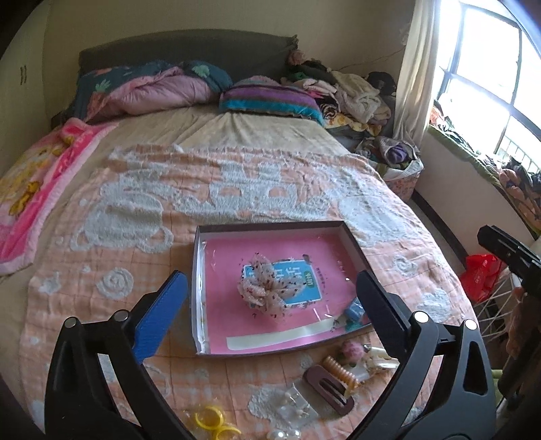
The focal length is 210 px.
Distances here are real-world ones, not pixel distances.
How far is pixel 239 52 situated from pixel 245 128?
1.205 metres

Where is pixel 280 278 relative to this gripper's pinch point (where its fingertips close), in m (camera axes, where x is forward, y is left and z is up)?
(0.211, -0.018, -0.071)

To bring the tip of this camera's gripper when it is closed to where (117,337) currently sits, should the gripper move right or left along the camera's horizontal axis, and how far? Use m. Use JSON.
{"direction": "left", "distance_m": 0.053}

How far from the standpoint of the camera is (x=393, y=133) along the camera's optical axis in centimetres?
151.8

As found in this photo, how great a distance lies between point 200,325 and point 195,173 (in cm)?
39.8

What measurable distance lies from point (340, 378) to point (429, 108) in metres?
1.962

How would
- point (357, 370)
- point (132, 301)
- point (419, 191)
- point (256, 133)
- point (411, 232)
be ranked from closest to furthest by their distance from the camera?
point (357, 370) < point (132, 301) < point (411, 232) < point (256, 133) < point (419, 191)

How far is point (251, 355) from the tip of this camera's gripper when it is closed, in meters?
0.168

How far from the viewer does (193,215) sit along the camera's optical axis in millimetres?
410

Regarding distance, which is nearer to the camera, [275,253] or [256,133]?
[275,253]

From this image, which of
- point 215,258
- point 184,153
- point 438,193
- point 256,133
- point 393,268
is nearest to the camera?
point 215,258

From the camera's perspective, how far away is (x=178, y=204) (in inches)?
17.36

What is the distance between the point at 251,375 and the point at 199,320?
0.355 ft

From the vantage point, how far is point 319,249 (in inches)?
16.05

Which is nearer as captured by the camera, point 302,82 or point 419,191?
point 302,82

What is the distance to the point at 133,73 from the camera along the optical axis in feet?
2.529

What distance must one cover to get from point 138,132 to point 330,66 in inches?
77.83

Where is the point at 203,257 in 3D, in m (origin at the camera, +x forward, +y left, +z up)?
(0.353, 0.118, -0.074)

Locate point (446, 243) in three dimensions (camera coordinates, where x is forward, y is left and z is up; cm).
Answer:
(126.0, -146.5, -23.4)

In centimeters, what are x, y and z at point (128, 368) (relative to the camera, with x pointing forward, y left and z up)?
(3.9, 4.2, -4.6)

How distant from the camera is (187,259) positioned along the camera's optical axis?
344 millimetres

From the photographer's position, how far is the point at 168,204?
43.5 cm

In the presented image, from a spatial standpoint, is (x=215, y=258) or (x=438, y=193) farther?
(x=438, y=193)

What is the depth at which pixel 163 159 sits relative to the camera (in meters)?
0.558

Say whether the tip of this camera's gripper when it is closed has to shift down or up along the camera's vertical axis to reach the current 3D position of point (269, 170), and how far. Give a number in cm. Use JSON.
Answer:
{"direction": "up", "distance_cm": 16.9}

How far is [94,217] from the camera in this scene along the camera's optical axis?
0.360m

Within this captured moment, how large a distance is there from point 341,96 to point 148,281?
5.827 feet
